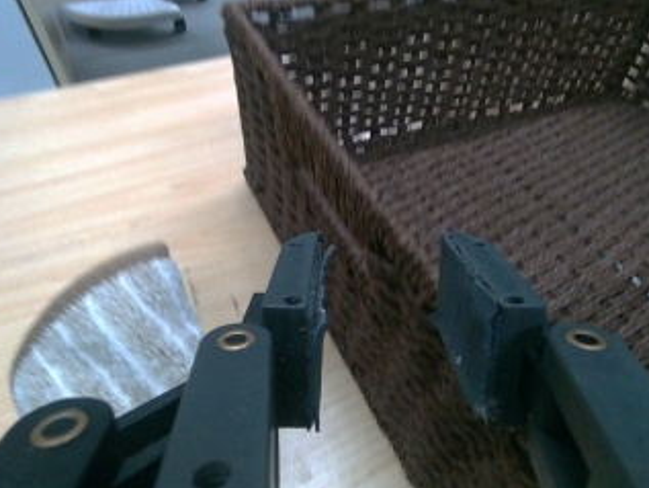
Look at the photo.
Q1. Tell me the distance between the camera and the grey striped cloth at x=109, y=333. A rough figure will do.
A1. Approx. 16 centimeters

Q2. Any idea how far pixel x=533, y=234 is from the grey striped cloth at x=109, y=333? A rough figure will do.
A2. Approx. 26 centimeters

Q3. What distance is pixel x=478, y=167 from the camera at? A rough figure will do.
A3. Approx. 34 centimeters

